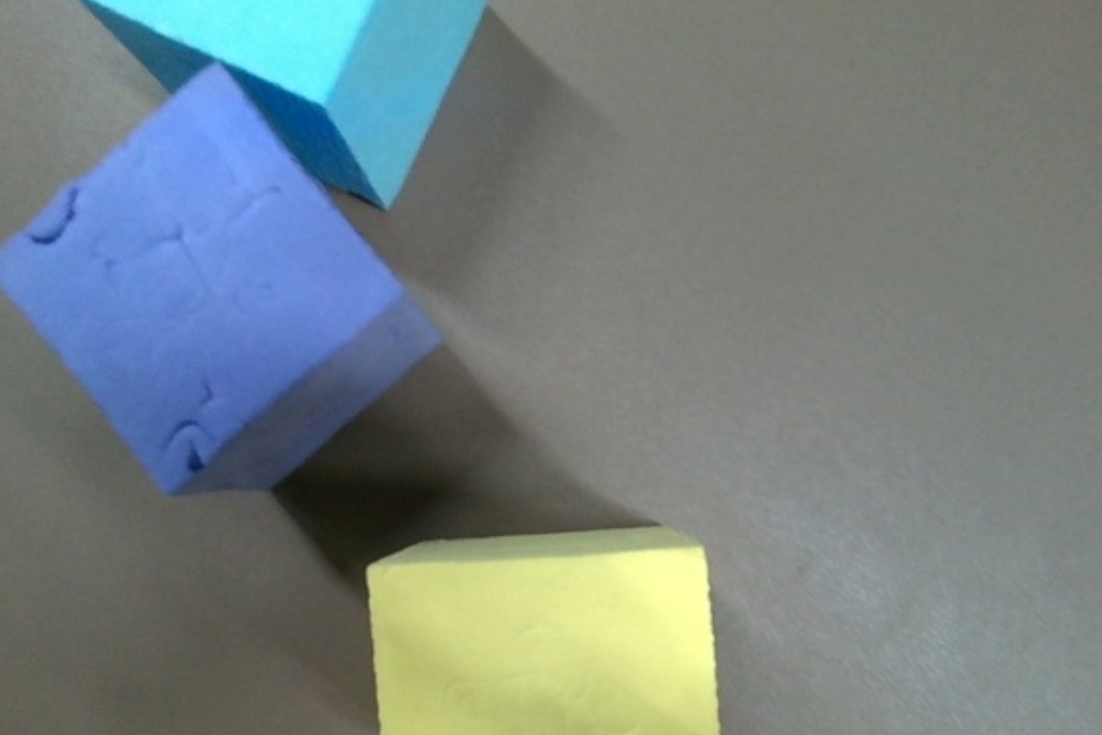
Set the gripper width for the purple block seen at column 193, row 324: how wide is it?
About 6.0 cm.

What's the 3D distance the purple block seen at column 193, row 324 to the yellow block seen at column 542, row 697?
approx 9.7 cm

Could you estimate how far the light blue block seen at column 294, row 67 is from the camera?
About 14.8 cm from the camera.

